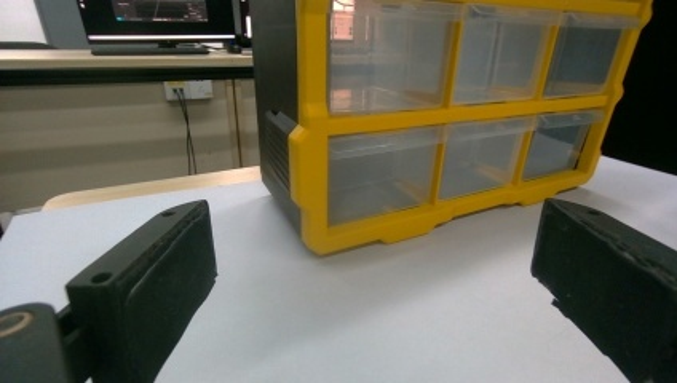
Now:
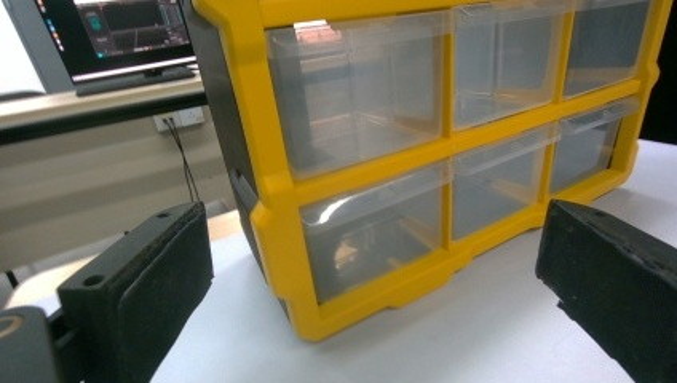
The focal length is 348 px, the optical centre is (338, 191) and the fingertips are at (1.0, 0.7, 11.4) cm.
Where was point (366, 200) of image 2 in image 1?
[377, 143]
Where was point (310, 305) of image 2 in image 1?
[321, 222]
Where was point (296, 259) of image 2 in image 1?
[318, 177]
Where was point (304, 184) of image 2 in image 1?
[335, 118]
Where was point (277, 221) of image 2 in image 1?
[311, 140]
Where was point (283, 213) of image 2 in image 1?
[317, 135]
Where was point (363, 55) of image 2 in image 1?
[390, 30]
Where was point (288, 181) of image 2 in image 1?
[324, 110]
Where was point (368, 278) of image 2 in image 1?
[366, 216]
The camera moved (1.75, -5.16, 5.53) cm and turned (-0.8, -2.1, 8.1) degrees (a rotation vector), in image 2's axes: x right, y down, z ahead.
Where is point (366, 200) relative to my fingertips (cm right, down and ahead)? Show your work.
Match in image 1: (377, 143)
Lens distortion: small
Without the rotation = (377, 143) rotated by (0.8, 2.1, -8.1) degrees = (382, 132)
Disparity in y = 132 - 200 = -68 px
Pixels from centre = 132 - 191 = -59 px
Depth = (focal length * move down - pixels from centre * move ahead) / disparity = (348 * (-5.16) - (-59) * 5.53) / (-68) = (-1795.68 - (-326.27)) / (-68) = -1469.41 / (-68) = 21.6 cm
Right of the camera = (x - centre x) * depth / focal length = (366 - 338) * 21.6 / 348 = 1.7 cm
Down from the camera = (y - centre y) * depth / focal length = (200 - 191) * 21.6 / 348 = 0.6 cm
Offset = (right, down, depth) - fingertips = (1.7, 0.6, 21.6) - (1.0, 0.7, 11.4) = (0.7, -0.1, 10.2) cm
Between the fingers? no
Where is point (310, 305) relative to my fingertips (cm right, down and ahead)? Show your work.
Match in image 1: (321, 222)
Lens distortion: small
Without the rotation = (321, 222) rotated by (0.8, 2.1, -8.1) degrees = (338, 218)
Disparity in y = 218 - 305 = -87 px
Pixels from centre = 218 - 191 = 27 px
Depth = (focal length * move down - pixels from centre * move ahead) / disparity = (348 * (-5.16) - 27 * 5.53) / (-87) = (-1795.68 - 149.31) / (-87) = -1944.99 / (-87) = 22.4 cm
Right of the camera = (x - centre x) * depth / focal length = (310 - 338) * 22.4 / 348 = -1.8 cm
Down from the camera = (y - centre y) * depth / focal length = (305 - 191) * 22.4 / 348 = 7.3 cm
Offset = (right, down, depth) - fingertips = (-1.8, 7.3, 22.4) - (1.0, 0.7, 11.4) = (-2.8, 6.6, 11.0) cm
Between the fingers? no
